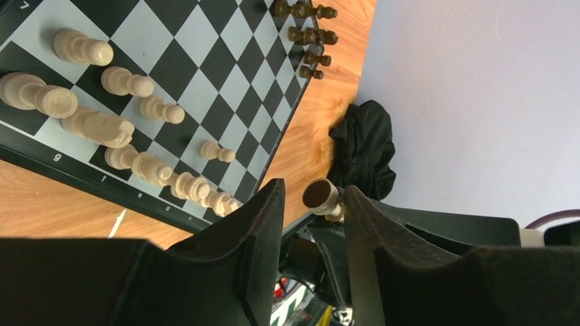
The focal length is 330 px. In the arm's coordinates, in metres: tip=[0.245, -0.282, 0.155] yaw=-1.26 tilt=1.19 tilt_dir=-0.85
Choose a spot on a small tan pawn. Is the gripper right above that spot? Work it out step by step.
Small tan pawn: at (79, 49)
Where the gripper would land: (312, 188)
Gap right in the image ≈ -0.016 m
Gap up in the image ≈ 0.055 m
Image right, in the arm's axes = (cos(yaw), sin(yaw)) = (cos(-1.26), sin(-1.26)) = (0.306, -0.952)
Image up, in the arm's axes = (-sin(yaw), cos(yaw)) = (0.952, 0.306)
Move = gap right * image right + gap up * image up = -0.016 * (0.306, -0.952) + 0.055 * (0.952, 0.306) = (0.047, 0.032) m
New position = tip + move = (0.245, -0.282) + (0.047, 0.032) = (0.292, -0.250) m
Length of the move = sqrt(0.047^2 + 0.032^2) = 0.057 m
Lined up (within 0.02 m)? 0.057 >= 0.02, so no
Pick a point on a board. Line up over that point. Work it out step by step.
Board: at (184, 20)
Where the gripper would land: (312, 188)
Gap right in the image ≈ 0.066 m, ignoring height (the point only appears left of the landing spot because of the viewpoint)
Gap up in the image ≈ 0.058 m
Image right, in the arm's axes = (cos(yaw), sin(yaw)) = (cos(-1.26), sin(-1.26)) = (0.306, -0.952)
Image up, in the arm's axes = (-sin(yaw), cos(yaw)) = (0.952, 0.306)
Move = gap right * image right + gap up * image up = 0.066 * (0.306, -0.952) + 0.058 * (0.952, 0.306) = (0.075, -0.045) m
New position = tip + move = (0.245, -0.282) + (0.075, -0.045) = (0.320, -0.327) m
Length of the move = sqrt(0.075^2 + (-0.045)^2) = 0.087 m
Lined up before moving (within 0.02 m)? 0.087 >= 0.02, so no
